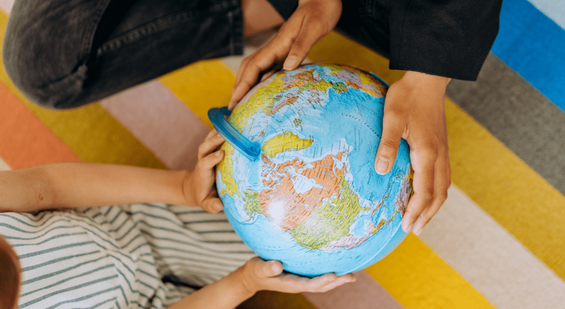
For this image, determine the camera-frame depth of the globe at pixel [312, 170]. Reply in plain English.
The globe at pixel [312, 170] has a depth from the camera of 454 mm.
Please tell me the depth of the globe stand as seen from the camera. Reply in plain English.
The distance between the camera and the globe stand comes out to 487 mm.
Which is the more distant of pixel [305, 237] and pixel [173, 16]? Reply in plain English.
As for pixel [305, 237] and pixel [173, 16], the farther away is pixel [173, 16].
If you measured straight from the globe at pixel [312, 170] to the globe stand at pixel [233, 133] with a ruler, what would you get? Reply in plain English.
From the globe at pixel [312, 170] to the globe stand at pixel [233, 133] it is 108 mm.
